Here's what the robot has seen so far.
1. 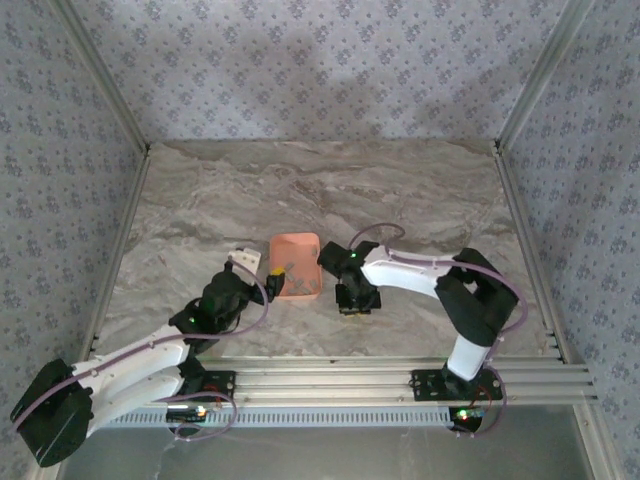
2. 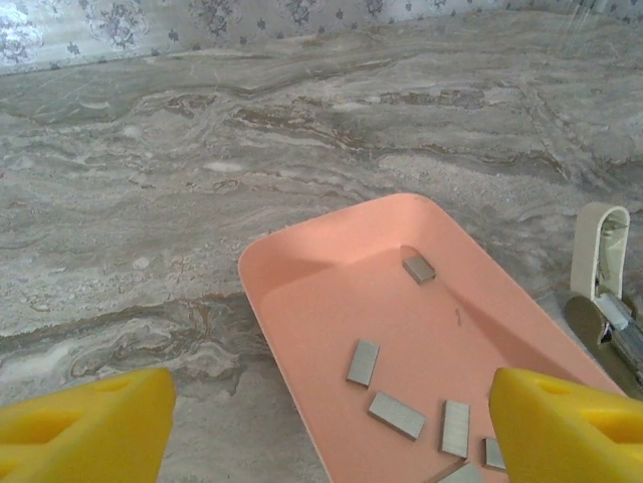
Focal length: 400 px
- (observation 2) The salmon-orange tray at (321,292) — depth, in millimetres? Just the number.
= 253
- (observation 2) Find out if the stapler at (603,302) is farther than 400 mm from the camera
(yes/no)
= no
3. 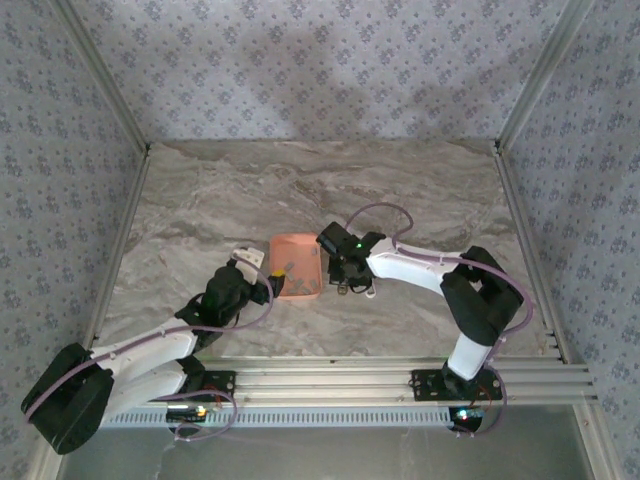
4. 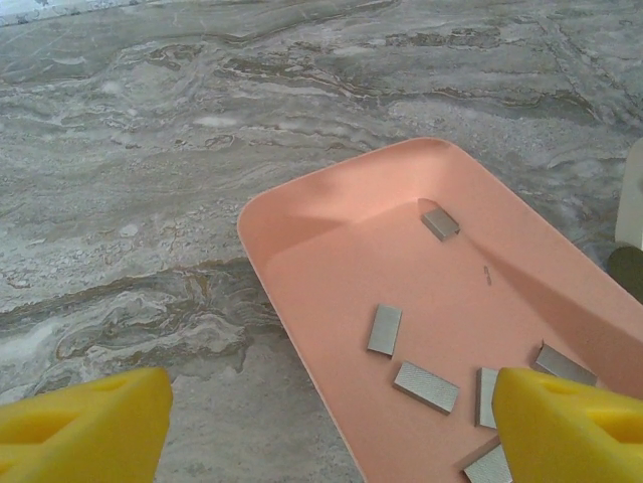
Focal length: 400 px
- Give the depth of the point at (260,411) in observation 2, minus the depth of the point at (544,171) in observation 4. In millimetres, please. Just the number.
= -66
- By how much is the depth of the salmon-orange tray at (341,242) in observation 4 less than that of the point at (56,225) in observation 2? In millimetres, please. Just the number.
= 58
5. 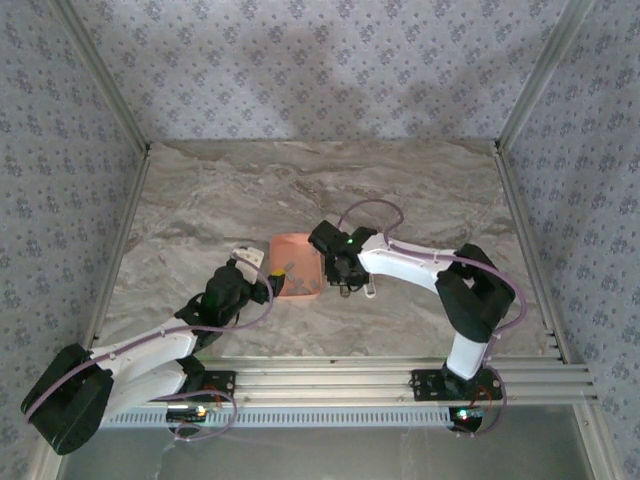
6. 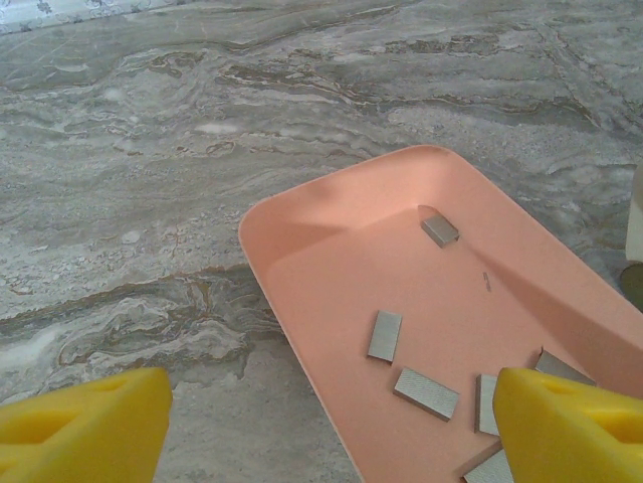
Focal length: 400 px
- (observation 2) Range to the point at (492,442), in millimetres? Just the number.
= 191
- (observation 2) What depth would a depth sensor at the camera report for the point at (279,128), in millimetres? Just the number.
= 383
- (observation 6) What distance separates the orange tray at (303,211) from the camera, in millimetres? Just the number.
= 215
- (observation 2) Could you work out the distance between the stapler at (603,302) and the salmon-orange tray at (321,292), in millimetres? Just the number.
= 167
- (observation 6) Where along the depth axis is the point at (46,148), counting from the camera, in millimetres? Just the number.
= 295
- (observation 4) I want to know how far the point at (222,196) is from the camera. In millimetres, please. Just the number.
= 256
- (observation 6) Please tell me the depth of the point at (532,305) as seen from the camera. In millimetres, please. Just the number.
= 203
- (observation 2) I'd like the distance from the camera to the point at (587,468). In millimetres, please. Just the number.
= 60
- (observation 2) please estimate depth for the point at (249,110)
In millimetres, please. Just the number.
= 407
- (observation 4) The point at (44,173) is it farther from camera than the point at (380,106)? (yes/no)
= no
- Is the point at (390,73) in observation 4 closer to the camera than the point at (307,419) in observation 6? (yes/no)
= no
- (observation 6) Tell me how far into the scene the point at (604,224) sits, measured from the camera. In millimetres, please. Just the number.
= 246
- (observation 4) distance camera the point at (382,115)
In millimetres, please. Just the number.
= 309
